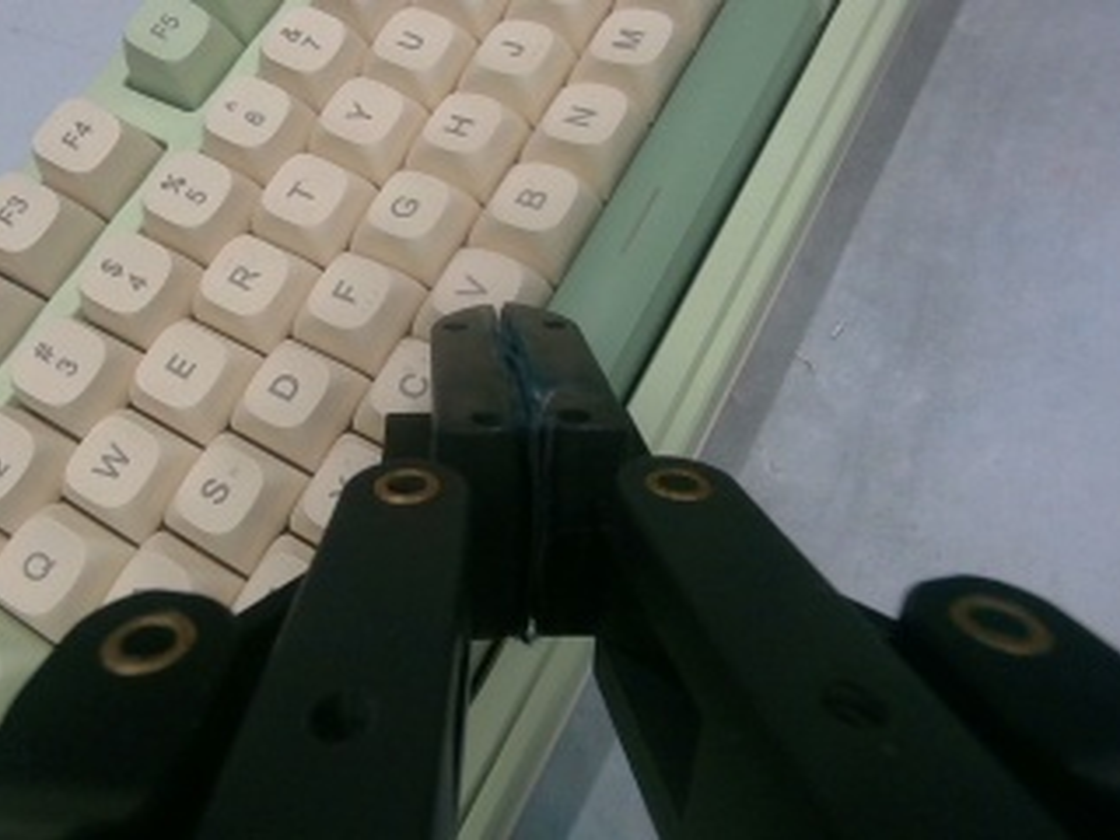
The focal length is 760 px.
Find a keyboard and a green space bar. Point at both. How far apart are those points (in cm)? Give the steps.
Keyboard: pixel (330, 169), depth ≈ 13.5 cm
Green space bar: pixel (635, 264), depth ≈ 11.9 cm
Offset across the image ≈ 5.4 cm
Depth offset = 13.5 - 11.9 = 1.6 cm
Straight-line distance = √(offset across the image² + depth offset²) = √(5.4² + 1.6²) = 5.6 cm
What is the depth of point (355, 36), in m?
0.146
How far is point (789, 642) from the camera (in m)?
0.057
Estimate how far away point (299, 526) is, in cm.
11.5
